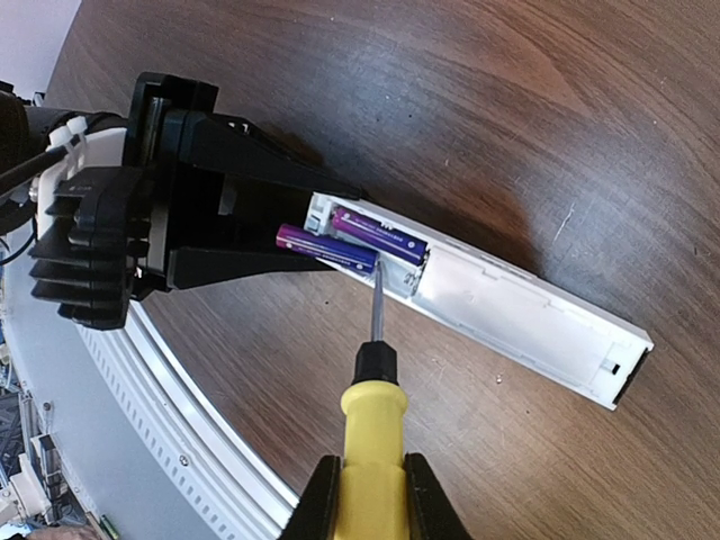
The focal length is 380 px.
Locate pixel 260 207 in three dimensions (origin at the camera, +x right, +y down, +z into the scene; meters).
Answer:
(-0.059, -0.034, 0.209)

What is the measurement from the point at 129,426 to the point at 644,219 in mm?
431

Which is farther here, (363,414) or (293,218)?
(293,218)

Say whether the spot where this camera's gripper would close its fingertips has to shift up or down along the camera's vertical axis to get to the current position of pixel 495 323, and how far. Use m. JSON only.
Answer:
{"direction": "up", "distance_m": 0.034}

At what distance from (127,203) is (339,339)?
5.32 inches

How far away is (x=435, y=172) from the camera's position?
0.538 feet

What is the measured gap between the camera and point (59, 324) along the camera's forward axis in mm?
376

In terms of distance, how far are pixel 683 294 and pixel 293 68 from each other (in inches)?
8.82

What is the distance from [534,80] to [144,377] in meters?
0.349

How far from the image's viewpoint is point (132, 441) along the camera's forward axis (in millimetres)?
311

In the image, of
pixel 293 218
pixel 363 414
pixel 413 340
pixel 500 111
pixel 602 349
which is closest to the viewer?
pixel 363 414

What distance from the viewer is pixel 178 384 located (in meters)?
0.261

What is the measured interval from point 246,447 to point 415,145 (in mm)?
217

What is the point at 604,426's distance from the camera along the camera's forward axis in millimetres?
138

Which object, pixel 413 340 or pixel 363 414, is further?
pixel 413 340

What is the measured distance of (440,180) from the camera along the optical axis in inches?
6.44

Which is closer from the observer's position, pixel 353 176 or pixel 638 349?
pixel 638 349

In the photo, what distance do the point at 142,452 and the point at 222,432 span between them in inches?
5.80

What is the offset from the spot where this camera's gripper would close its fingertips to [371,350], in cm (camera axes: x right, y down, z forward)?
(0.0, -2.9, 2.2)

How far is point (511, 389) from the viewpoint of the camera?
157mm

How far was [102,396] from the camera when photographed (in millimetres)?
331

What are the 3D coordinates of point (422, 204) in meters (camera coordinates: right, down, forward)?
(0.026, -0.028, 0.168)

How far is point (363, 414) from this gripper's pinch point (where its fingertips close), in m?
0.017

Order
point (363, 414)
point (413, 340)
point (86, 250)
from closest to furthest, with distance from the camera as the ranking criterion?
point (86, 250), point (363, 414), point (413, 340)

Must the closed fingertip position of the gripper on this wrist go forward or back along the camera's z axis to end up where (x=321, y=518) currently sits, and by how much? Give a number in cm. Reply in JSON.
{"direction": "back", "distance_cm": 3.0}

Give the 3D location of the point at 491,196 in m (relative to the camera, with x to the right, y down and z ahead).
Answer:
(0.053, -0.030, 0.154)

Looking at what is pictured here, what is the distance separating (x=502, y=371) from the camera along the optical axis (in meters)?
0.158
